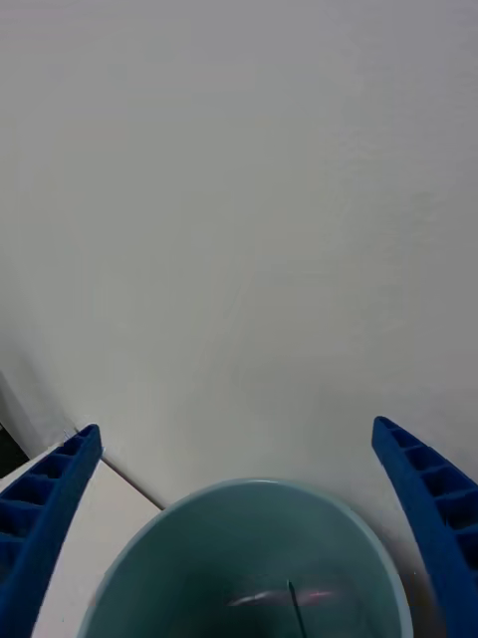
How much farther than the spot at pixel (379, 545) is the spot at pixel (95, 153) from the camera? Use a full sentence.
The depth of the spot at pixel (95, 153) minus the depth of the spot at pixel (379, 545) comes out to 7.0 centimetres.
The light blue bin @ (250, 485) is how far from the camera? Use a full sentence.
The camera sees the light blue bin @ (250, 485) at a depth of 26.8 centimetres.
camera to the spot at pixel (127, 396) longer than camera to the spot at pixel (279, 198)? (yes/no)
Yes
